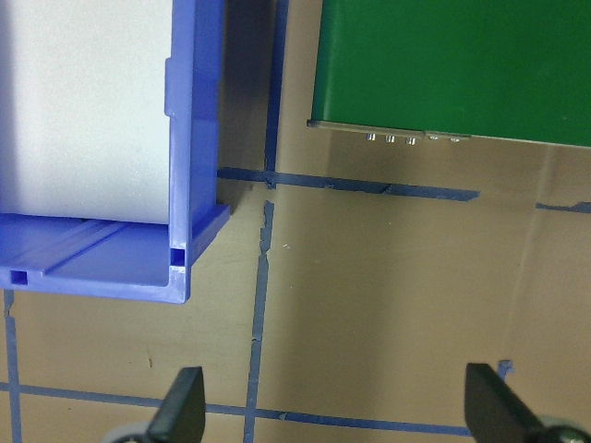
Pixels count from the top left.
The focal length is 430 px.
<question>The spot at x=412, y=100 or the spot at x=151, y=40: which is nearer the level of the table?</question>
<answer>The spot at x=151, y=40</answer>
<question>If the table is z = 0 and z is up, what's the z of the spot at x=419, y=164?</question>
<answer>0.0 centimeters</answer>
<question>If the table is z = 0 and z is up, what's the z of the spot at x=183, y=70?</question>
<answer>13.5 centimeters</answer>
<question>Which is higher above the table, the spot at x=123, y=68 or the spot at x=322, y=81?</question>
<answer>The spot at x=322, y=81</answer>
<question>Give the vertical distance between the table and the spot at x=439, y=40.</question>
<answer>6.9 centimeters</answer>
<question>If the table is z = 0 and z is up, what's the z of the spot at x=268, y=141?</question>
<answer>0.0 centimeters</answer>
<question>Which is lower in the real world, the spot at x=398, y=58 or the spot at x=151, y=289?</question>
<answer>The spot at x=398, y=58</answer>
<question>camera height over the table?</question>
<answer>37.2 centimeters</answer>
